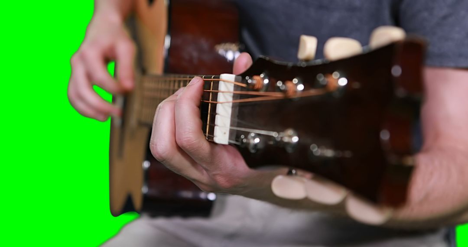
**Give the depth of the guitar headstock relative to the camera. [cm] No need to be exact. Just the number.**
29

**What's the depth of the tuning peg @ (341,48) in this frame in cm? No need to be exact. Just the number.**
29

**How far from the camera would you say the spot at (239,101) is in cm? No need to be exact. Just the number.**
34

